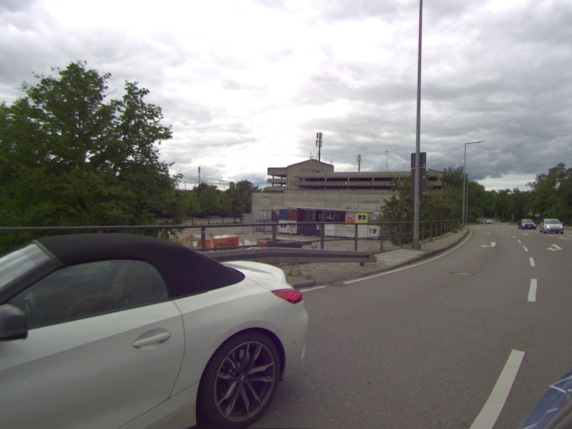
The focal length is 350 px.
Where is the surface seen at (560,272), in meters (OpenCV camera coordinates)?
(7.38, 1.50, 9.76)

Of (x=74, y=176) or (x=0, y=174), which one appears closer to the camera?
(x=74, y=176)

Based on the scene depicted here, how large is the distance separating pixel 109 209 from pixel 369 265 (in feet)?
33.7

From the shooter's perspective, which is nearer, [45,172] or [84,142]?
[45,172]

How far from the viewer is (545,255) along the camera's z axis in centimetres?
1406

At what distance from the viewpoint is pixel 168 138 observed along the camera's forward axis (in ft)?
59.8

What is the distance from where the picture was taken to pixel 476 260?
12657 millimetres

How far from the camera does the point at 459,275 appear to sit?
9.05m

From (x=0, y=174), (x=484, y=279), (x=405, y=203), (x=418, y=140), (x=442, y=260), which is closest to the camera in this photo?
(x=484, y=279)

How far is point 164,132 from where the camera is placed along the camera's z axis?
18.0 metres

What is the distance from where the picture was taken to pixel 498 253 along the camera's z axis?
14.8 metres

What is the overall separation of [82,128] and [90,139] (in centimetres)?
57

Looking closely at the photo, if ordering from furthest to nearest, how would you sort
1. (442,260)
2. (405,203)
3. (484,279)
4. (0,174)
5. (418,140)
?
(405,203) > (0,174) > (418,140) > (442,260) > (484,279)

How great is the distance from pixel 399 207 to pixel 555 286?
25520 millimetres

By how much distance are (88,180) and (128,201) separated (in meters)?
2.89

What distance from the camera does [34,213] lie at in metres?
13.5

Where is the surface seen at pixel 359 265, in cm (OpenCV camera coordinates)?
(202, 136, 991)

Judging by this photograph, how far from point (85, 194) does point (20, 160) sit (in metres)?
4.75

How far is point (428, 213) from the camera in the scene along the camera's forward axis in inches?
1270

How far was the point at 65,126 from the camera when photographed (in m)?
14.8

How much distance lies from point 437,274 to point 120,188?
13473mm

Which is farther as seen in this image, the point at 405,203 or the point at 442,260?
the point at 405,203

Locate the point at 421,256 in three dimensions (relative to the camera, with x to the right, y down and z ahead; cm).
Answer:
(480, 143, 1274)
